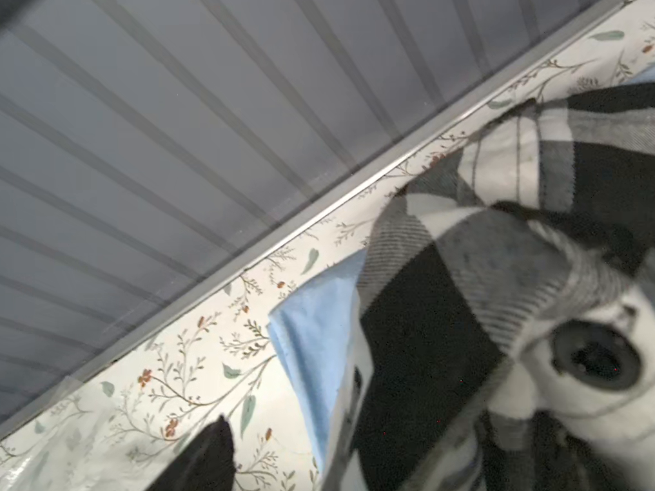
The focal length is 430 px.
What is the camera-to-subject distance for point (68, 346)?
56.2 cm

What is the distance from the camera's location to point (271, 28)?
0.345 metres

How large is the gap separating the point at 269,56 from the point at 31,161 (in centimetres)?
21.0

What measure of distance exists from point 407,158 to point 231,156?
169 mm

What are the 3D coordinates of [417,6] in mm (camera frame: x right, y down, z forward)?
(79, -195, 352)

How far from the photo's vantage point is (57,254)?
0.463 meters

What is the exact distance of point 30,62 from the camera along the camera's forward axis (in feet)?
1.095

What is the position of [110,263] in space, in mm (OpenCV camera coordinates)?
(-216, 13, 485)

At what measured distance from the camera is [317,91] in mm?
392

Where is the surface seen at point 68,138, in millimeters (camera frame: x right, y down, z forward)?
(-206, -84, 380)

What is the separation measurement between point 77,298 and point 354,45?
382mm

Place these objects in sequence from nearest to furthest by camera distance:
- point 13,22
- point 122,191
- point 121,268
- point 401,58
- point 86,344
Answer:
point 13,22 < point 401,58 < point 122,191 < point 121,268 < point 86,344

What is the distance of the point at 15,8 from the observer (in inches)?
12.14

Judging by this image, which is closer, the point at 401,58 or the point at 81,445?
the point at 401,58

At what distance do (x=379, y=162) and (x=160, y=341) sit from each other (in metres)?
0.294

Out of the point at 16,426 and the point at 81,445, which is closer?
the point at 81,445

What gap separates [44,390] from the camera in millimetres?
605

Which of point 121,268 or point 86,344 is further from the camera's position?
point 86,344

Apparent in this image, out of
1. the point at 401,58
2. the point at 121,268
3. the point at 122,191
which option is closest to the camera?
the point at 401,58

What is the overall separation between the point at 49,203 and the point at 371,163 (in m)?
0.293

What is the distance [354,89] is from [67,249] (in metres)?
0.311

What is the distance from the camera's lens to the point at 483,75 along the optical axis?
418mm

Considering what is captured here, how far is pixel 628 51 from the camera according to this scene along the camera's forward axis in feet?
1.070
